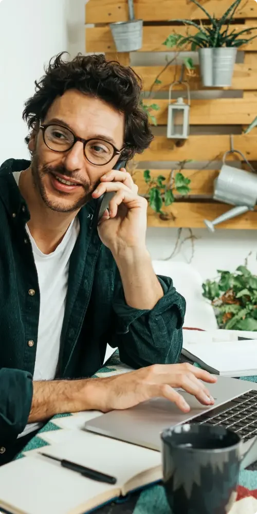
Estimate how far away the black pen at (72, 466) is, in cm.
61.3
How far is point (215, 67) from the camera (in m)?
2.633
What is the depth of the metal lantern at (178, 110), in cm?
276.6
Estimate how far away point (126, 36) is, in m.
2.717
